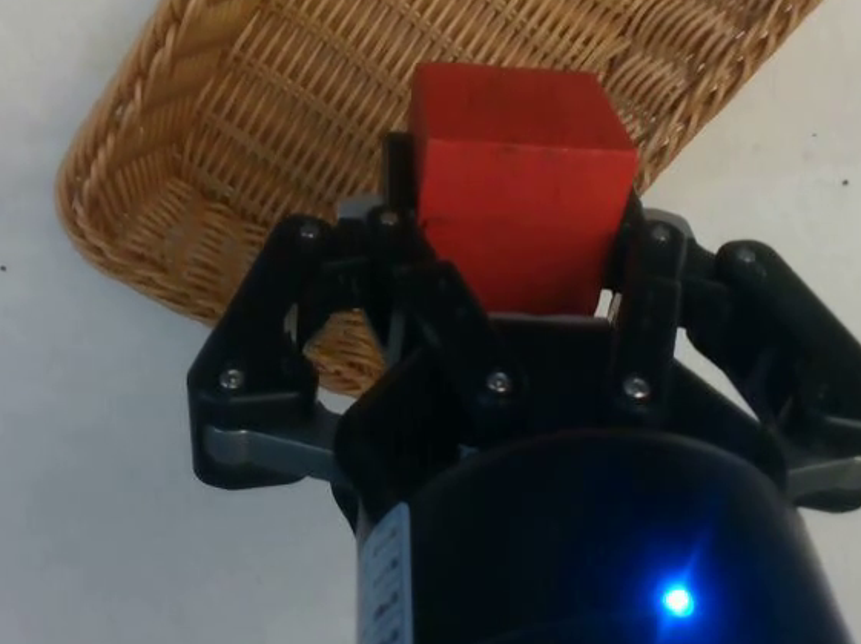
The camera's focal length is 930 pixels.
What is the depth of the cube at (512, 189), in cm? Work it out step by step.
Real size ≈ 4.4 cm
Opposite edges: (415, 184), (628, 197)
Apparent size = √((628 - 415)² + (197 - 184)²) = 213 px
Distance from the camera = focal length · real size / apparent size = 930 · 4.4 / 213 = 19.2 cm
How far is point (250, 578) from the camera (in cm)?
53.1
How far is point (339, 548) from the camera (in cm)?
52.4
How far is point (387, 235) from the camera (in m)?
0.181
